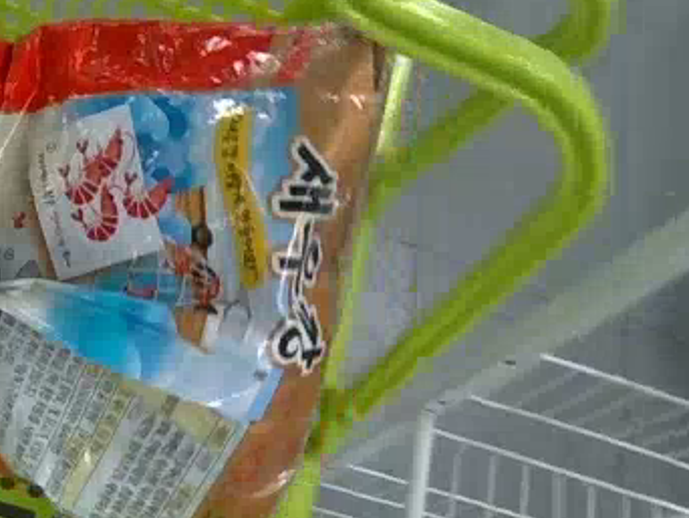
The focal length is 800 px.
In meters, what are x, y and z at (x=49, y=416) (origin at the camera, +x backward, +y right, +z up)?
(-0.173, -0.067, -0.036)

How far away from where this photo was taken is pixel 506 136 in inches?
63.98

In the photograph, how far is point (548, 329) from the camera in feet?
1.29

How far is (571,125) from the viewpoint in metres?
0.14

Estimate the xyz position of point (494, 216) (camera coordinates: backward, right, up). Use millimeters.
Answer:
(-1527, 277, 78)

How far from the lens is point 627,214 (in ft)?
5.40

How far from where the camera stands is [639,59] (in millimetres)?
1871

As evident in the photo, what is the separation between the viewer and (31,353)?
171mm

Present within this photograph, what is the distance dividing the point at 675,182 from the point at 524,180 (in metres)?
0.37

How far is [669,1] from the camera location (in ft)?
6.60

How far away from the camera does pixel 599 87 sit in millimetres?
1782

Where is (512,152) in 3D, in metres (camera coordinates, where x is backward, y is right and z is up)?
(-1.612, 0.326, 0.209)

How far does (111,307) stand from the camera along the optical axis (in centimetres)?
16.1
